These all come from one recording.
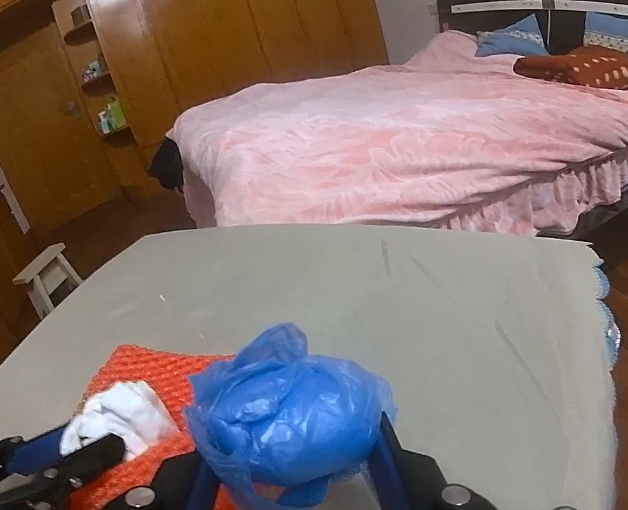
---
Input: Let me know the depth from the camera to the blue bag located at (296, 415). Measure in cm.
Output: 9.3
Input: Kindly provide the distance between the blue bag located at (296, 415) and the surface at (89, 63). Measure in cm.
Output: 342.0
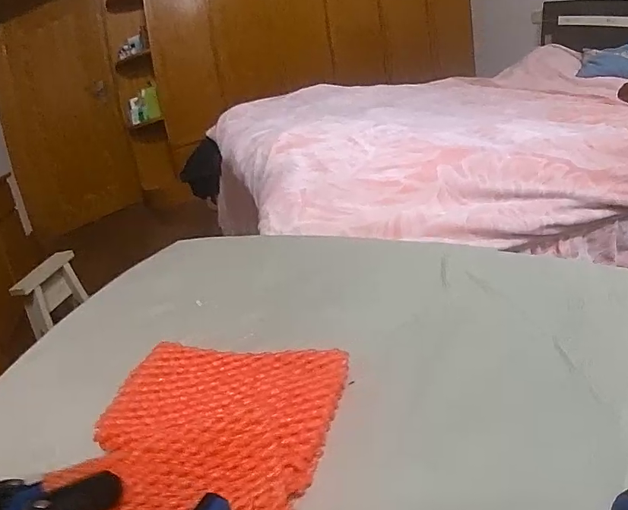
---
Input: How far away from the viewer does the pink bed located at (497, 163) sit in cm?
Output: 67.8
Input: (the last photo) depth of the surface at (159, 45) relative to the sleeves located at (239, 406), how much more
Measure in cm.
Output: 246.5
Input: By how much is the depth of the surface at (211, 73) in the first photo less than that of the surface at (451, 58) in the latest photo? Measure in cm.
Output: 55.8
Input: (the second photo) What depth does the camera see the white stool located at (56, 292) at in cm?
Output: 173.3
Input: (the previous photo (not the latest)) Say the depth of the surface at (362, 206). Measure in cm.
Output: 56.2
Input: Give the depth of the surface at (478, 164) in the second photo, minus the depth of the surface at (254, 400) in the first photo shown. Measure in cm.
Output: 58.0
